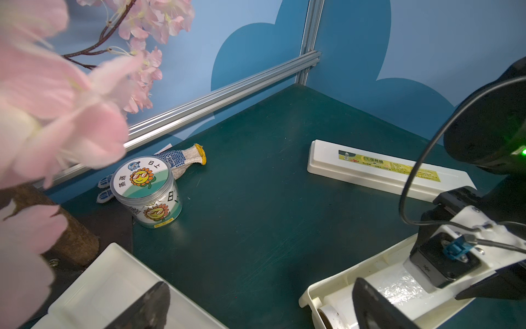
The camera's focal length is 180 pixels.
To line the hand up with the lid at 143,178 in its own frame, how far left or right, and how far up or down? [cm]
16.9 centimeters left; 3.5 centimeters down.
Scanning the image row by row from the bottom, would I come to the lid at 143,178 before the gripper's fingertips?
No.
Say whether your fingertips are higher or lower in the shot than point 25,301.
Higher.
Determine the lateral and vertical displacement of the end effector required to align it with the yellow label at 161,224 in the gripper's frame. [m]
0.165 meters left; 0.118 meters down.
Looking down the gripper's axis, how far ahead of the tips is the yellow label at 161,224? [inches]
Approx. 7.1 inches.
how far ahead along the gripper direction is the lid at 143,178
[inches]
Approx. 6.9 inches.
